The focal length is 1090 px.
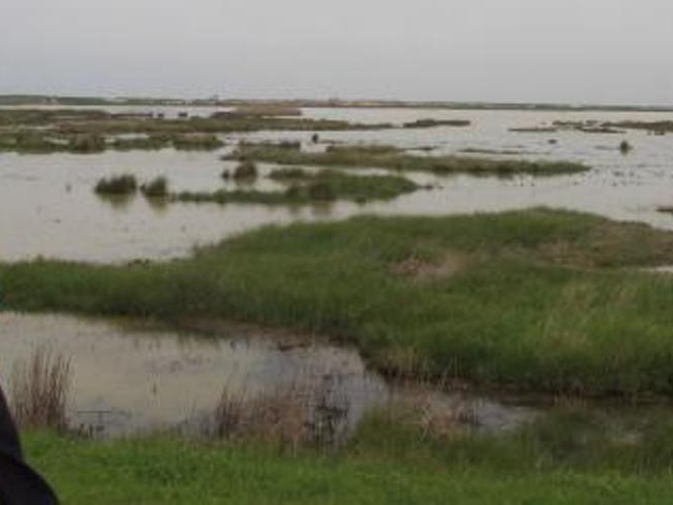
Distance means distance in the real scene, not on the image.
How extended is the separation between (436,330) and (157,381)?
12.9 ft

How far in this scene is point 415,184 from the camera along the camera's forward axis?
42296 millimetres

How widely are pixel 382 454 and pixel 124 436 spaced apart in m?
2.72

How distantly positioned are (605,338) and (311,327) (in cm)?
475

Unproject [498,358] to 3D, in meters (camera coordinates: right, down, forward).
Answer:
(2.17, 1.42, 14.54)

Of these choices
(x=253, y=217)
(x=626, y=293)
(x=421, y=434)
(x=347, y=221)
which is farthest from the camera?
(x=253, y=217)

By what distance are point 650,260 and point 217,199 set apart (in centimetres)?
1652

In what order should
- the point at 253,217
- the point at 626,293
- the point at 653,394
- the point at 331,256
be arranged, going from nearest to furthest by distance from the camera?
the point at 653,394 < the point at 626,293 < the point at 331,256 < the point at 253,217

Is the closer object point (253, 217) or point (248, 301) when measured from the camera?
point (248, 301)

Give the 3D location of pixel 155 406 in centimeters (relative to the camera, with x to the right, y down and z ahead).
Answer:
(-218, 185, 1314)

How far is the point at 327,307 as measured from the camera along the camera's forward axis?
17286 mm

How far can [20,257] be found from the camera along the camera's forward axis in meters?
23.7

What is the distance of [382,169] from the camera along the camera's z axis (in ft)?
164

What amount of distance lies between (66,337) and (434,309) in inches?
220

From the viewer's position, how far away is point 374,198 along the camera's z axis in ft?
123

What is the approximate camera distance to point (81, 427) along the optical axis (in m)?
11.3

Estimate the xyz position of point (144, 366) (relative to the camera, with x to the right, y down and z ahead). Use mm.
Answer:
(-2664, 1583, 15136)

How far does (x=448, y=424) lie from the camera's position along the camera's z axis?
36.2 feet

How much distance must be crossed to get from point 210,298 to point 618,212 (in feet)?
63.9

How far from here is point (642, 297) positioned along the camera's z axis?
661 inches

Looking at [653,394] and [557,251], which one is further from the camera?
[557,251]

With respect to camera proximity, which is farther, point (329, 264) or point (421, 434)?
point (329, 264)

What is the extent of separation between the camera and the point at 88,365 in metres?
15.1
